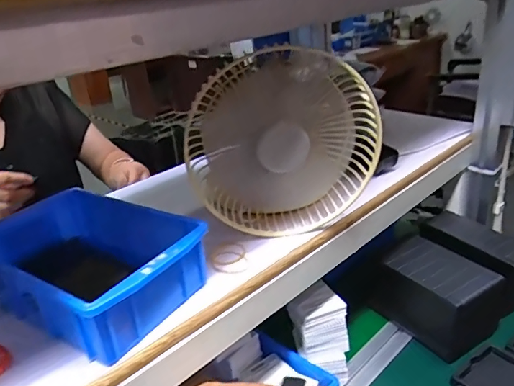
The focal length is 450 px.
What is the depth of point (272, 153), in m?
0.446
